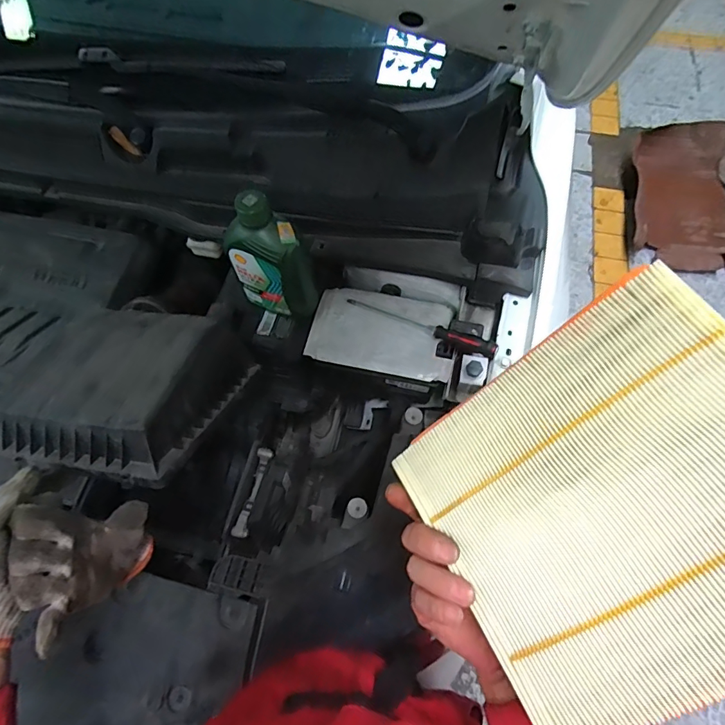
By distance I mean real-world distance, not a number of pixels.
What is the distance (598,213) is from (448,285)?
76.12 inches

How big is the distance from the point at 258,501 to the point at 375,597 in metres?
0.21

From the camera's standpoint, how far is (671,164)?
2220 mm

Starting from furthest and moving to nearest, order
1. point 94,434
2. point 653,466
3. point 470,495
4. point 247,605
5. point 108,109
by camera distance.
1. point 108,109
2. point 247,605
3. point 94,434
4. point 470,495
5. point 653,466

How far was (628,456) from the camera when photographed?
0.902 feet

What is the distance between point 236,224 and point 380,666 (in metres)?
0.54

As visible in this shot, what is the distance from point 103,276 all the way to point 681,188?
100.07 inches

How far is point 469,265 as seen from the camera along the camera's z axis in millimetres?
709

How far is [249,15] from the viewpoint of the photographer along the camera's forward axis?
741 mm

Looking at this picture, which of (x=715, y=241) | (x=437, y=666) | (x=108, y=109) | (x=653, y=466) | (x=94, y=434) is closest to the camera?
(x=653, y=466)

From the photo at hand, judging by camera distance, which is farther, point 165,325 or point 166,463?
point 165,325

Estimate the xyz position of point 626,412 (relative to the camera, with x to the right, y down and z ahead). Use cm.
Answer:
(16.2, 3.1, 27.8)

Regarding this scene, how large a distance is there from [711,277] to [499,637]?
2.39 metres

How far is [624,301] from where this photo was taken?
292 millimetres

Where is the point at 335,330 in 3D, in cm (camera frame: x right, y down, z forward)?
(-4.2, -5.1, 71.1)

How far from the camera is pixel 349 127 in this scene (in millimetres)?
689

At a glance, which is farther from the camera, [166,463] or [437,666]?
[437,666]

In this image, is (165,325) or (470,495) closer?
(470,495)

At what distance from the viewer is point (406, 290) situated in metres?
0.74

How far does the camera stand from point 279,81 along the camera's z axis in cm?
73.5

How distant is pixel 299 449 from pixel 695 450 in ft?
1.85

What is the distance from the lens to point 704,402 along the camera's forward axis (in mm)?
260

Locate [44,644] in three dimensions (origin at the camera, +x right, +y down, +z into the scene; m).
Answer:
(-0.266, 0.235, 0.376)
